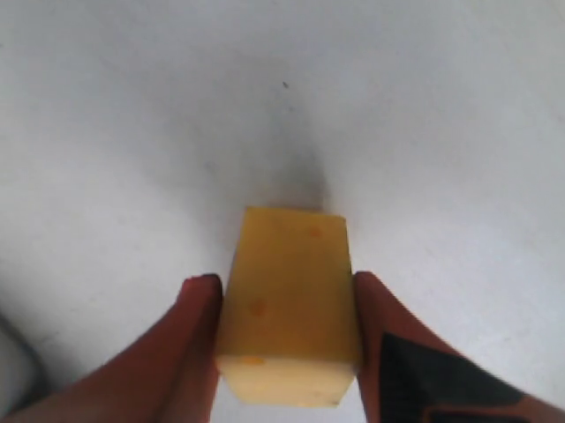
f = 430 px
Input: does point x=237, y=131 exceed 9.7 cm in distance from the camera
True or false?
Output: true
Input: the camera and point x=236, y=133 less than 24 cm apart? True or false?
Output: true
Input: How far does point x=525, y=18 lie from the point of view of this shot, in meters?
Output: 0.125
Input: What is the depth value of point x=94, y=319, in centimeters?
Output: 17.1
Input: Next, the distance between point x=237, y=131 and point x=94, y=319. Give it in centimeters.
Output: 9.5
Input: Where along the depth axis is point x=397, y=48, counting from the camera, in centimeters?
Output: 13.1
